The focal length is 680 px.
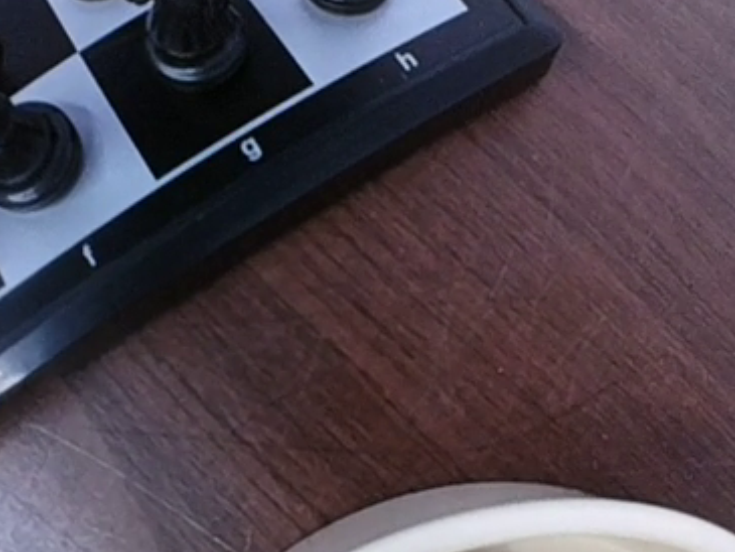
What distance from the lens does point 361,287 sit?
0.412 ft

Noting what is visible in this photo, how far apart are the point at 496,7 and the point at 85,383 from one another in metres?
0.104

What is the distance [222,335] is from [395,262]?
3.4cm

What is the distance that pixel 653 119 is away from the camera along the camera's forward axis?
0.447ft

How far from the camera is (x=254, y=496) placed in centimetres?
11.7

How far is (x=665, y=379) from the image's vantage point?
0.126 m

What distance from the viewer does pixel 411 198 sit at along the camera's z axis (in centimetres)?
12.9

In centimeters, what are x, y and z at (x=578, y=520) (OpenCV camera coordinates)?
(2.8, 3.1, 8.2)

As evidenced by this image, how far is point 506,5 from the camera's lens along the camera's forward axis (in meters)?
0.121

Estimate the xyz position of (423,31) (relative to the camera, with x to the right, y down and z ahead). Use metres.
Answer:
(0.010, -0.044, 0.119)

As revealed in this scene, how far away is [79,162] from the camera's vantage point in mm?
109

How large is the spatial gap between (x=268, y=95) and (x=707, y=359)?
9.9cm

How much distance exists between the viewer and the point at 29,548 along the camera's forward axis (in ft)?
0.368

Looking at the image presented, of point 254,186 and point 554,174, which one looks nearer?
point 254,186

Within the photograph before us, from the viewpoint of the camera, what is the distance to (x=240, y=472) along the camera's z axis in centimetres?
11.8

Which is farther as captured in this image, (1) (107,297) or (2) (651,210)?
(2) (651,210)

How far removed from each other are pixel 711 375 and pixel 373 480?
7.2cm

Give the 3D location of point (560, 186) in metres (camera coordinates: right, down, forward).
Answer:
(0.038, -0.018, 0.132)

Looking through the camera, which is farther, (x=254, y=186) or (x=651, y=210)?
(x=651, y=210)

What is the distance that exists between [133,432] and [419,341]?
0.181 feet

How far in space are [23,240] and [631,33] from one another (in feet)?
0.432
